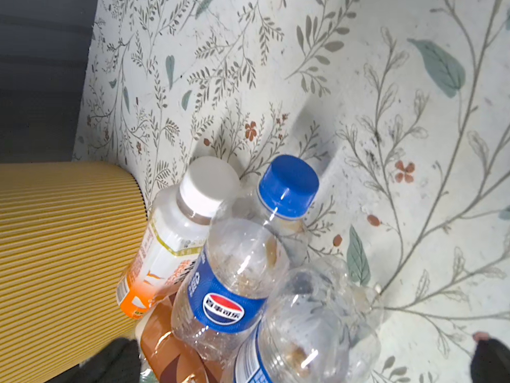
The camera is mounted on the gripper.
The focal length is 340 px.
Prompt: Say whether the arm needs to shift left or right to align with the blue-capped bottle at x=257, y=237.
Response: left

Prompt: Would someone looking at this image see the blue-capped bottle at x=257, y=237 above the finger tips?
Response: yes

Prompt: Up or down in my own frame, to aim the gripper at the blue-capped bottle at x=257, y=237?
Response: down

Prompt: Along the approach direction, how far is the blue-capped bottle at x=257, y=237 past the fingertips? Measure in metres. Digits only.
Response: 0.095

